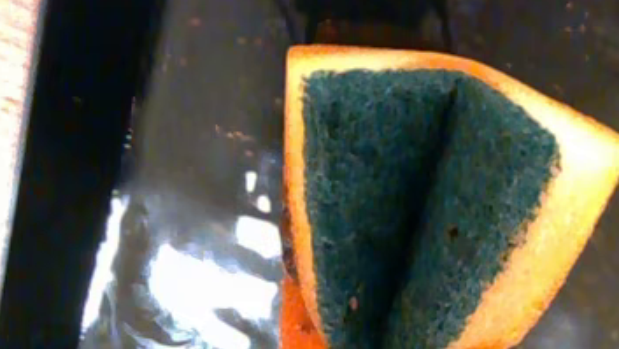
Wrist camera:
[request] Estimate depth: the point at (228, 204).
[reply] The point at (228, 204) sits 0.149 m from the camera.
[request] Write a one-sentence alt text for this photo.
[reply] A bent two-layer sponge over a dark, glossy surface with bright reflections.
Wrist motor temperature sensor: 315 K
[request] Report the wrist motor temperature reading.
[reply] 315 K
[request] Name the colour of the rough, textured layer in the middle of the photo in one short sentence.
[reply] The rough layer is dark green.
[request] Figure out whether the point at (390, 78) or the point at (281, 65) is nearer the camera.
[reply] Comparing how far the point at (281, 65) and the point at (390, 78) are from the camera, the nearer is the point at (390, 78).
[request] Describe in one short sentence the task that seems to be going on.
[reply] A shiny surface seems to be getting wiped with a sponge.
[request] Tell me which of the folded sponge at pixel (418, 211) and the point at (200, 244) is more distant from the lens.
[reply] Of the folded sponge at pixel (418, 211) and the point at (200, 244), the one farther from the camera is the point at (200, 244).
